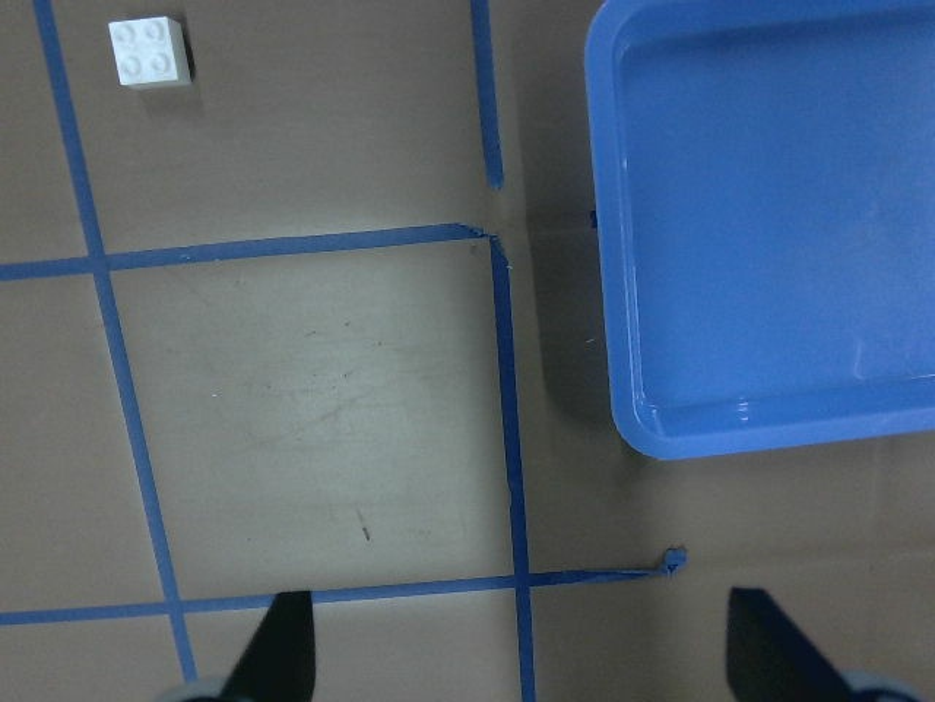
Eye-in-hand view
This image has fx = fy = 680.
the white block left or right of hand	Left
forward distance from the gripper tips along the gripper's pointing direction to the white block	22.3 cm
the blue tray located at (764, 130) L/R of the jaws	Right
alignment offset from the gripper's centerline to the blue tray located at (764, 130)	Right by 15.4 cm, up by 15.9 cm
